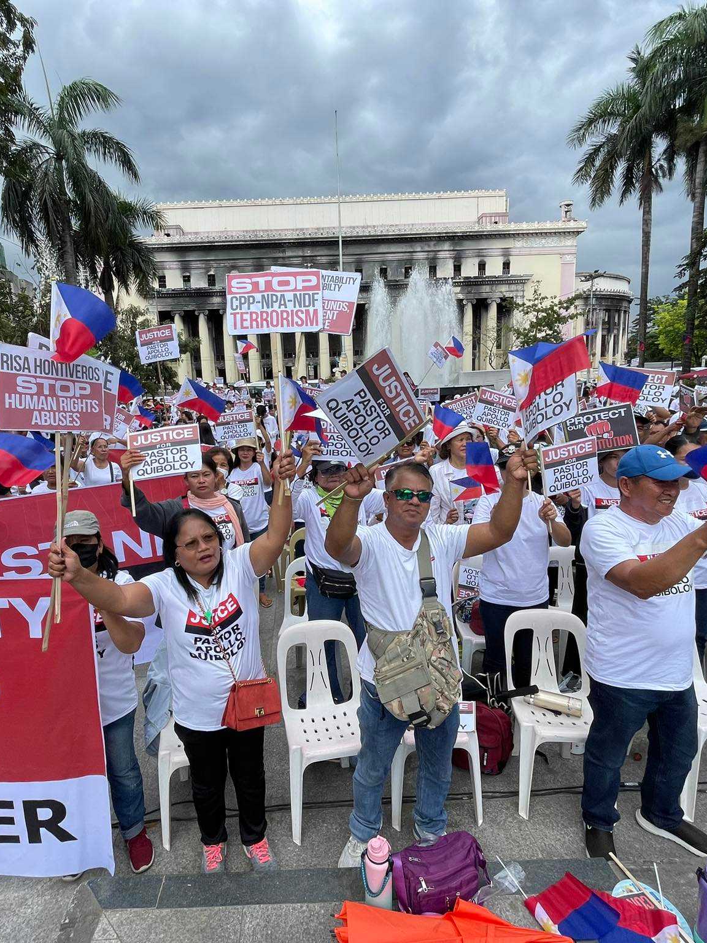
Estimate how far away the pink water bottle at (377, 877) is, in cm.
203.3
